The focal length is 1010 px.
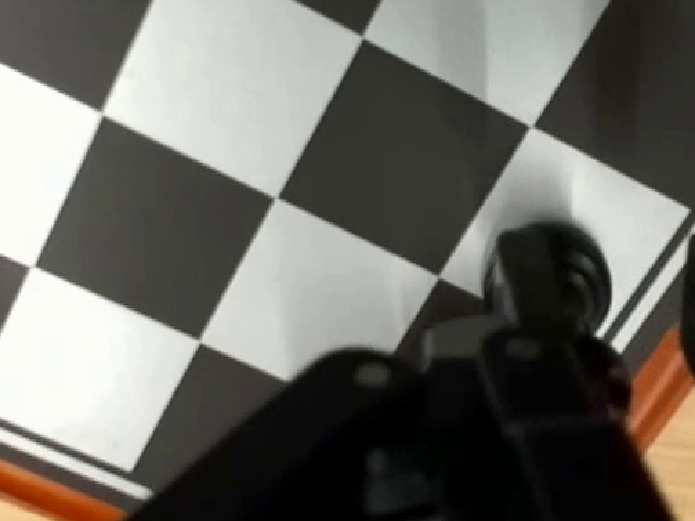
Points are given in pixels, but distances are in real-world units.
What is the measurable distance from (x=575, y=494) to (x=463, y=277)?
0.13 meters

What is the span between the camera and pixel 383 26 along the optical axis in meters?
0.20

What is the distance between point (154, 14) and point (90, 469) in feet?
0.37

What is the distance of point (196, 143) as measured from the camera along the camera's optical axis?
214 mm

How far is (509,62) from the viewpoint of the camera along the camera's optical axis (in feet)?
0.66

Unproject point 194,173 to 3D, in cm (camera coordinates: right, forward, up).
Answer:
(-3.2, 21.7, 1.9)

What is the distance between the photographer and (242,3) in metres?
0.20

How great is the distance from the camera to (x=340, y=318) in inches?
9.01

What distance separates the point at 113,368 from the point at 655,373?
0.409 ft

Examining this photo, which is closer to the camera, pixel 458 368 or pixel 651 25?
pixel 458 368

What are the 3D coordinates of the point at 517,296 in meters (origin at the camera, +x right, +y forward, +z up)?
(0.024, 0.142, -0.005)

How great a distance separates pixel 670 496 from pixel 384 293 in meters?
0.10

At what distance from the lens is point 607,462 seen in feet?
0.32

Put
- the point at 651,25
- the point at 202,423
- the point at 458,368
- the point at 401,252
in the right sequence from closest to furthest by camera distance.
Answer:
the point at 458,368 → the point at 651,25 → the point at 401,252 → the point at 202,423

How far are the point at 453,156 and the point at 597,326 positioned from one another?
0.160ft

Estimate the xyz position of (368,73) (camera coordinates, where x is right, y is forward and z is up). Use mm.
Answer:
(4, 204, 38)

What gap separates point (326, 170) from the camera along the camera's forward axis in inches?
8.42

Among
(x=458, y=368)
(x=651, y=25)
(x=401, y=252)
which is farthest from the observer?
(x=401, y=252)

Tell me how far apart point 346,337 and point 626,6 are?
95mm

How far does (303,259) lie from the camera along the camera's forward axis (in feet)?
0.73

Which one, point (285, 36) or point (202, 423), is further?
point (202, 423)

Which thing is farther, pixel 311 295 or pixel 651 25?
pixel 311 295

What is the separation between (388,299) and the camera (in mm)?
226
